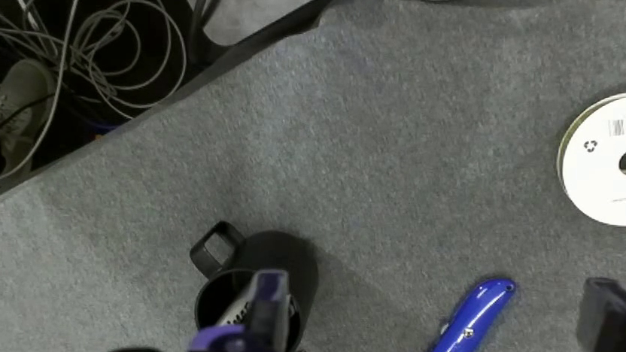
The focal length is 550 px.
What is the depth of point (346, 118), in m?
0.455
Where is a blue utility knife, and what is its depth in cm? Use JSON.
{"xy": [481, 306], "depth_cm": 48.1}
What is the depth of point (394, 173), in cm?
46.5
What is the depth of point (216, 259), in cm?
43.3
